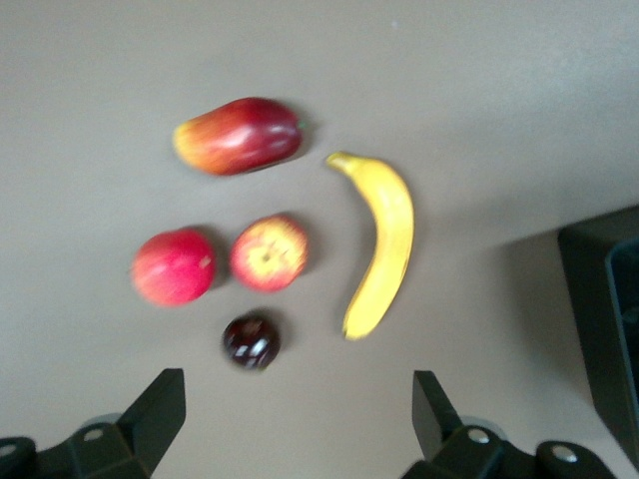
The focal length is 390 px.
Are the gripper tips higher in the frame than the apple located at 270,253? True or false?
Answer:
False.
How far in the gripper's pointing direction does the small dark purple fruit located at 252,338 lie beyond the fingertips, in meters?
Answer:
Something like 0.223 meters.
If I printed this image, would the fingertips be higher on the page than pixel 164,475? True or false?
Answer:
True.
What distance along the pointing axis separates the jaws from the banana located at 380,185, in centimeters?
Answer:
Around 20.8 centimeters to go.
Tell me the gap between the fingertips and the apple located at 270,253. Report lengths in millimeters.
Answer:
Close to 203 millimeters.
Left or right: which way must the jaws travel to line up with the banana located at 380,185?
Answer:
Hmm, right.
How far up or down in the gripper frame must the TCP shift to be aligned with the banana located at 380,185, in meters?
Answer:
It's 0.099 meters up.
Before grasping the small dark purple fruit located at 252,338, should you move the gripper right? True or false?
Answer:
false
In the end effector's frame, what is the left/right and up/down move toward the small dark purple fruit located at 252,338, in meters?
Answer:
Shift 0.062 meters left and 0.054 meters down.
